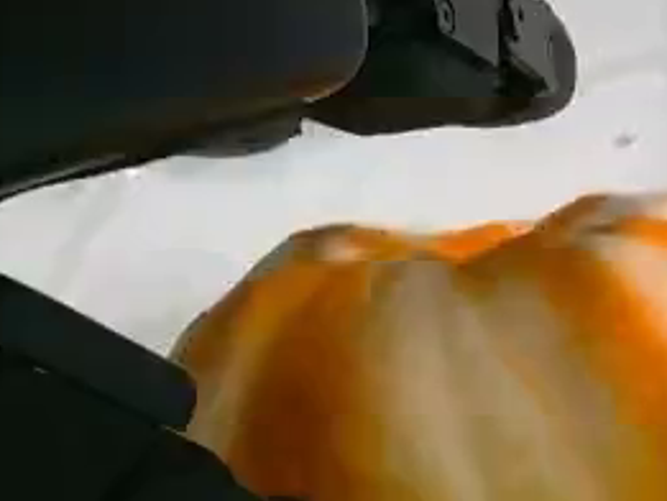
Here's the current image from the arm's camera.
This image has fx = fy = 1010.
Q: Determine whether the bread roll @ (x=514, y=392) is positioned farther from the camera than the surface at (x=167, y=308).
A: Nope
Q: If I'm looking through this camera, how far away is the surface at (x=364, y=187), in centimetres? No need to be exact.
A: Roughly 29 cm.
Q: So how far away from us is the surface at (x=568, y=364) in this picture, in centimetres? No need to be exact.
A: Roughly 14 cm.
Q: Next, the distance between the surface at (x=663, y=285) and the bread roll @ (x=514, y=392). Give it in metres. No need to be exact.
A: Looks like 0.03 m.
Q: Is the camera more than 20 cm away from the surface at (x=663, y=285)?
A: Nope
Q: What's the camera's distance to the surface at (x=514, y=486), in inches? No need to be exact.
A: It's about 5 in away.
